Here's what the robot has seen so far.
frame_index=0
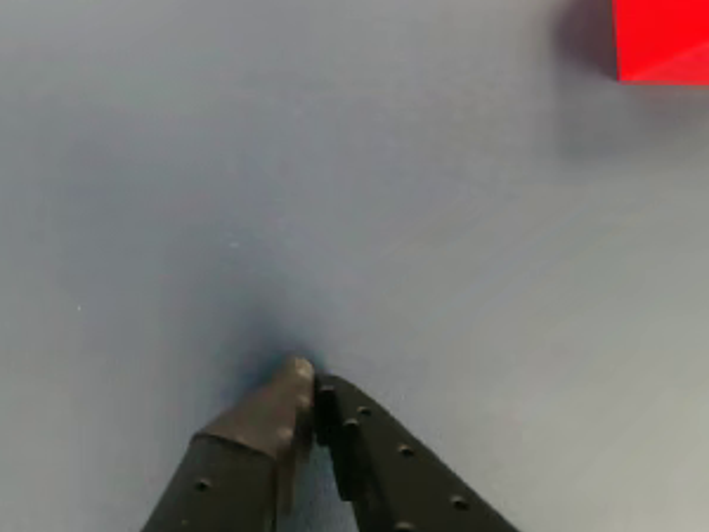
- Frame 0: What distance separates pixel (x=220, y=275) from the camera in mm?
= 135
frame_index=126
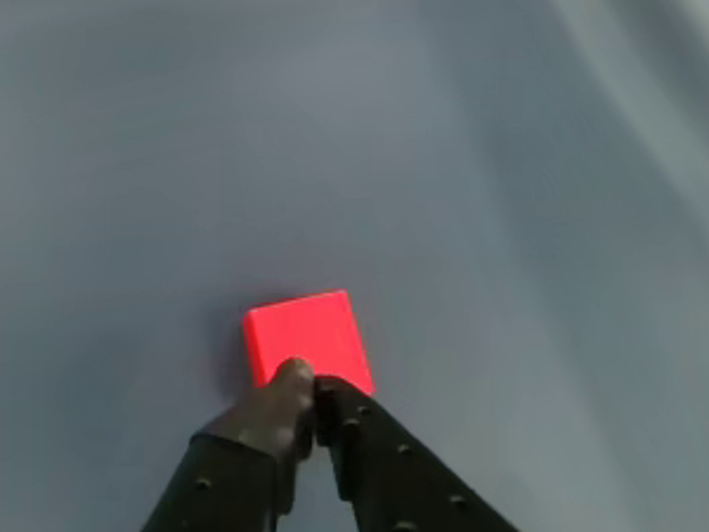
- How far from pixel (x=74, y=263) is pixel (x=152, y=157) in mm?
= 42
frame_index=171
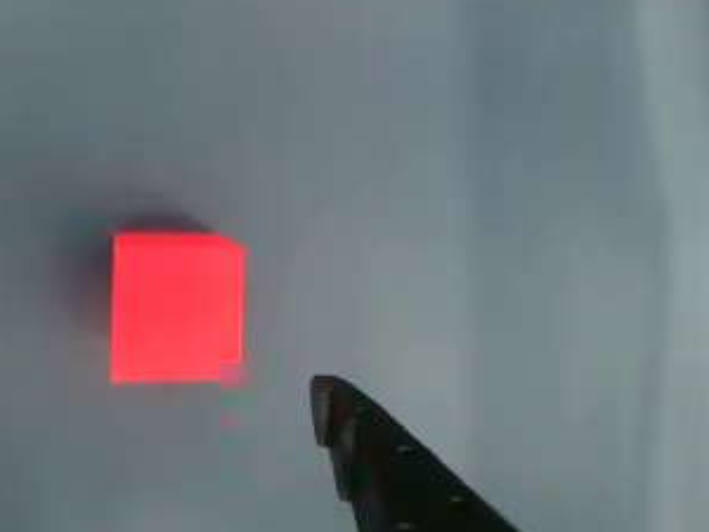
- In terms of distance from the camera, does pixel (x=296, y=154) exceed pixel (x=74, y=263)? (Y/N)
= Y
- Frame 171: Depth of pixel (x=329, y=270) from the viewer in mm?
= 196
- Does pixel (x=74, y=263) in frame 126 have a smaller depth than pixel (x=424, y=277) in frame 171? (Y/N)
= Y
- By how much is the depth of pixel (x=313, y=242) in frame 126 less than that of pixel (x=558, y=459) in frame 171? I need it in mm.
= 51
